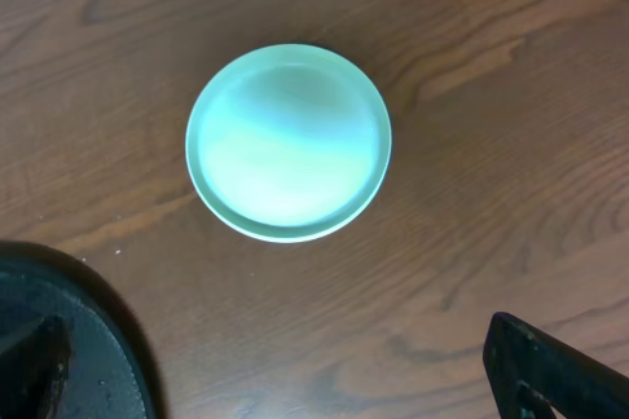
fingers to the mint-green plate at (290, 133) forward along the approach axis (centimetres): 31.7
L/R of the mint-green plate w.r.t. gripper: right
